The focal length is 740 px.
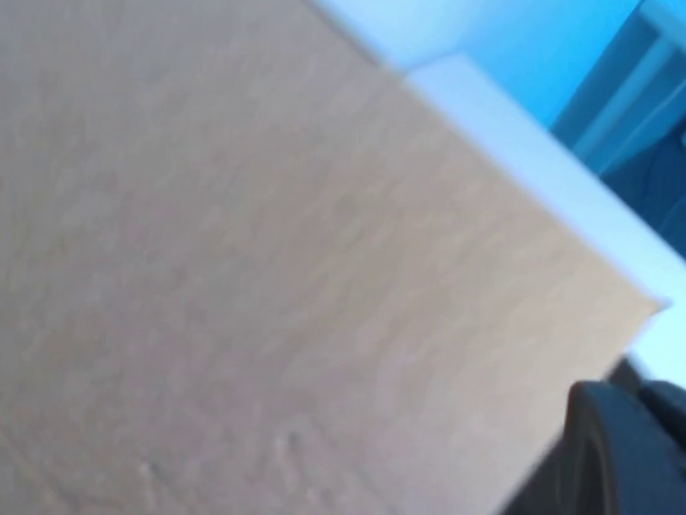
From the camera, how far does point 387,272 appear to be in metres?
0.280

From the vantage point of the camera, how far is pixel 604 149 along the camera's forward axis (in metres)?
1.257

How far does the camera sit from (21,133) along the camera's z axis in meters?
0.263

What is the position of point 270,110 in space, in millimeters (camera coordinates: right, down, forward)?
(-30, -61, 311)

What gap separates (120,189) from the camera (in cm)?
26.3

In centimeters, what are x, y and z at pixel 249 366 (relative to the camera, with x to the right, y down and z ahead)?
(-3.0, 3.5, 23.9)

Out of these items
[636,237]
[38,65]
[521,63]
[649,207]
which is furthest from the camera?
[649,207]

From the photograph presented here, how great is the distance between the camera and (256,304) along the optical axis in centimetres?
25.4

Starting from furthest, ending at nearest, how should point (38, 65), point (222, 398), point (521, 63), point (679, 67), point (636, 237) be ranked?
point (679, 67) > point (521, 63) > point (636, 237) > point (38, 65) > point (222, 398)

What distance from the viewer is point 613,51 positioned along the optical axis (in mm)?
1143

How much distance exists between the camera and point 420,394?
25.0cm

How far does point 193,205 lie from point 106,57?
0.079m

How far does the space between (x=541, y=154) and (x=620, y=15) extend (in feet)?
1.318

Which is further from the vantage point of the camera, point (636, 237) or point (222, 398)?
point (636, 237)

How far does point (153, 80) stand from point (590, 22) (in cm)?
85.8

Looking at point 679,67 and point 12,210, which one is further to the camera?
point 679,67

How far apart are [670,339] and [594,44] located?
1.800 ft

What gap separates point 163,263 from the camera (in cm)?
25.1

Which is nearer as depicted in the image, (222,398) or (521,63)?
(222,398)

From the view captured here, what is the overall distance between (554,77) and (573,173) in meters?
0.329

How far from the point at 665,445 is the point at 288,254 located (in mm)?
188

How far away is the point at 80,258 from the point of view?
242 millimetres

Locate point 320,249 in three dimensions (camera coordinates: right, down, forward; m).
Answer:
(-0.008, -0.003, 0.276)
